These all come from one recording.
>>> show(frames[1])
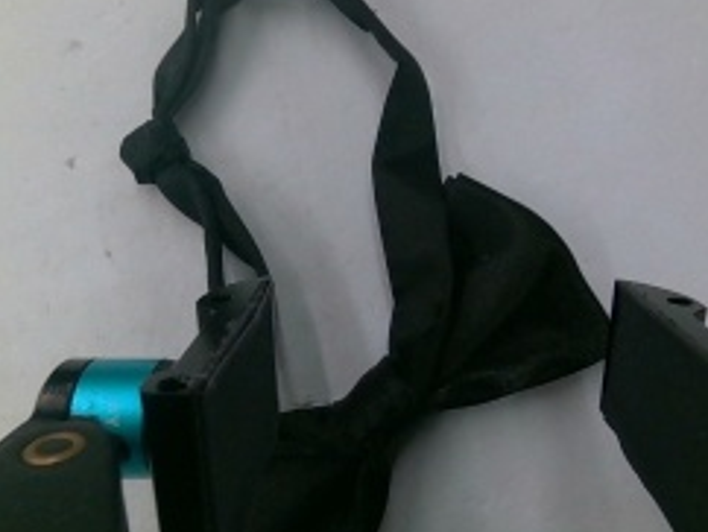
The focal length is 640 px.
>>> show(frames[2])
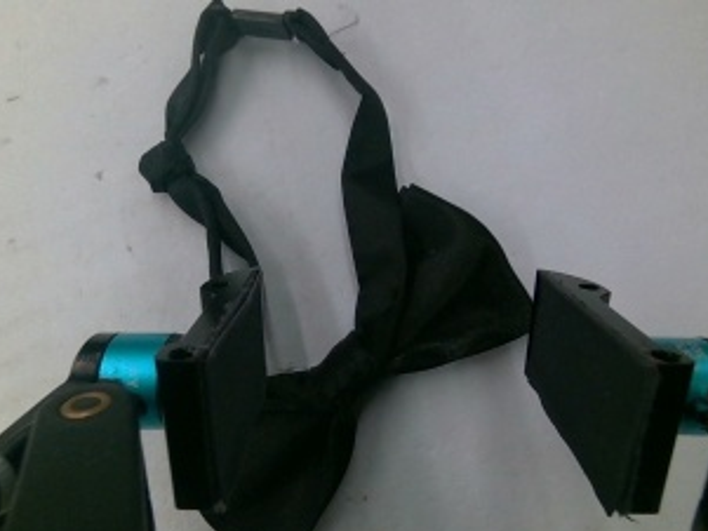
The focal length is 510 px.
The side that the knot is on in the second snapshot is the left.
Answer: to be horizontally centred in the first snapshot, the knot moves right.
